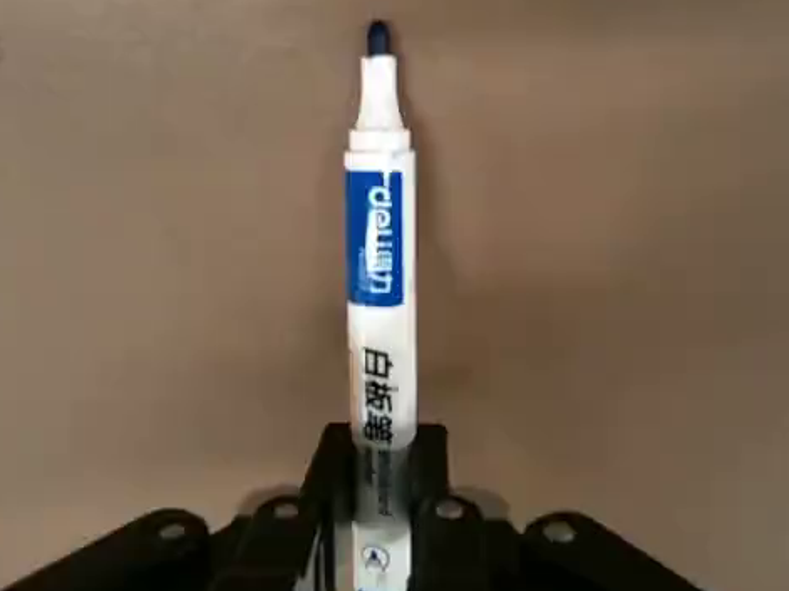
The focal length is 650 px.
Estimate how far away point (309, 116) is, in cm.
14.1
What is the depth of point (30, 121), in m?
0.145
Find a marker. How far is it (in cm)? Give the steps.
Position in the image: (379, 159)
Edge pixels: (348, 327), (415, 327)
Apparent span = 415 - 348 = 67 px
Physical span ≈ 1.4 cm
Distance from the camera = focal length · physical span / apparent span = 650 · 1.4 / 67 = 13.6 cm
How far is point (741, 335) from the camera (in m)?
0.156
